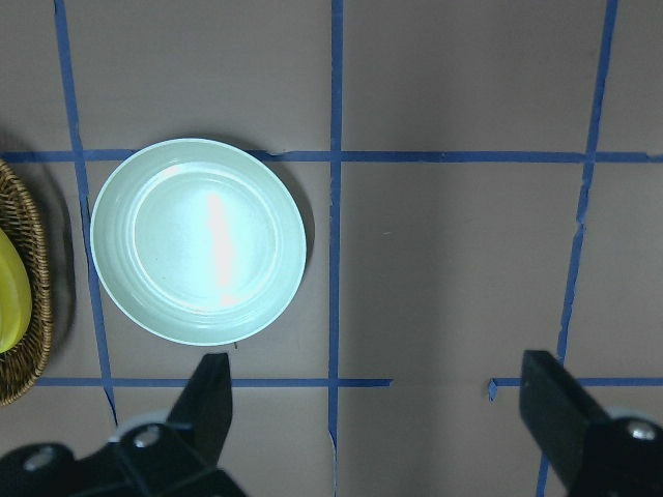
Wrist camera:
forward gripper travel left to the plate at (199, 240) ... 30.6 cm
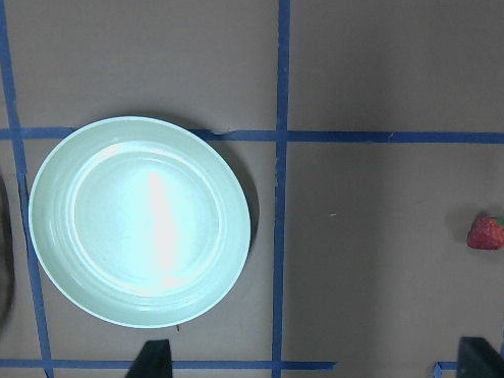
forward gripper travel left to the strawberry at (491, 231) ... 27.8 cm
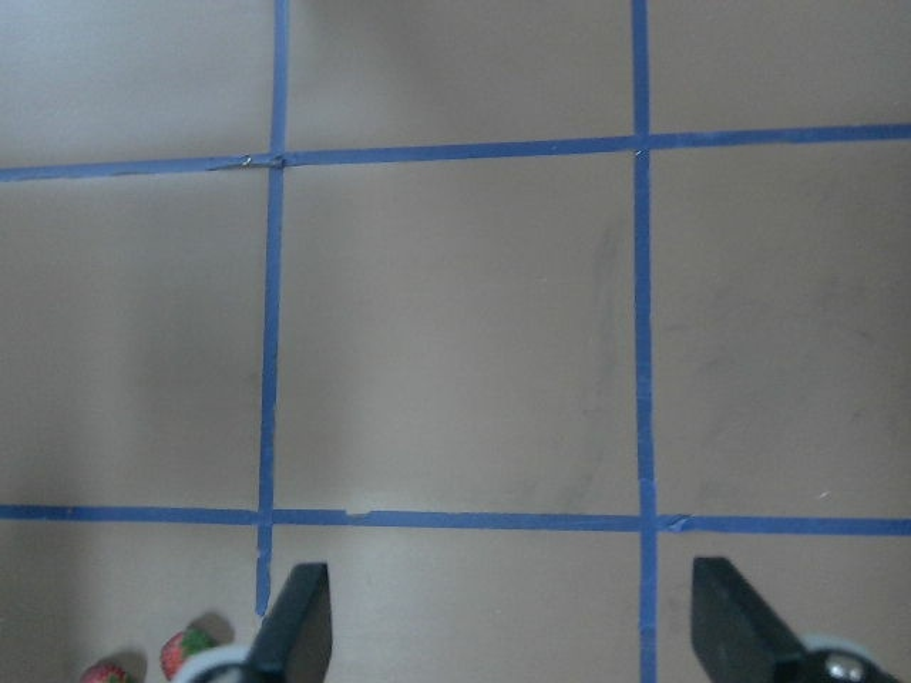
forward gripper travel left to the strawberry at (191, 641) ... 23.8 cm
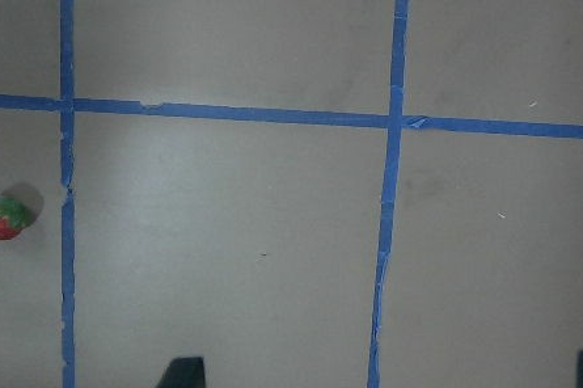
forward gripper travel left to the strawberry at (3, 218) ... 27.2 cm
